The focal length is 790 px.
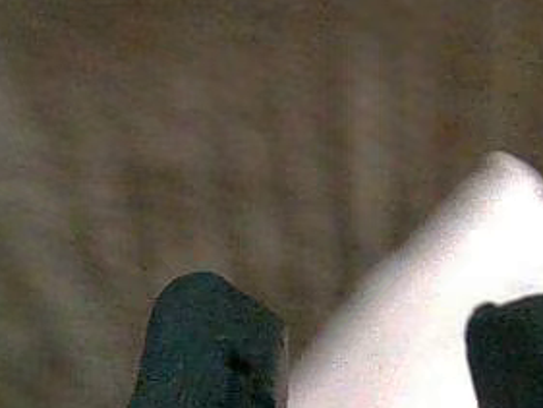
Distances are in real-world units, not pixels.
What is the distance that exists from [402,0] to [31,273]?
0.836 feet

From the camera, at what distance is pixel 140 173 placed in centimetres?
44.5

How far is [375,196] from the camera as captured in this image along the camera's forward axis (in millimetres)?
435

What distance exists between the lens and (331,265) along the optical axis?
449 millimetres

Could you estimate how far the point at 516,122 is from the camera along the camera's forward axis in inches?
16.17

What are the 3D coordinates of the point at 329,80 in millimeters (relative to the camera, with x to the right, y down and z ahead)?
(32, -66, 429)

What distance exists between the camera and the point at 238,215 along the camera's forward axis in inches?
17.65

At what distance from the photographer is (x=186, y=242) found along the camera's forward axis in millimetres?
455

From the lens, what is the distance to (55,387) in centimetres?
48.2

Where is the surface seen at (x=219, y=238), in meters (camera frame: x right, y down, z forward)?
(-0.029, 0.021, 0.453)

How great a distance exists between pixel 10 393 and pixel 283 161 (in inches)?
8.45

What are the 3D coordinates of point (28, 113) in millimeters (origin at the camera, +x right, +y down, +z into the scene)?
(-131, -48, 438)

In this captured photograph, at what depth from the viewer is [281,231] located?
0.448 m

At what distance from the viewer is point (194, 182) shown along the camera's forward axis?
44.5 cm
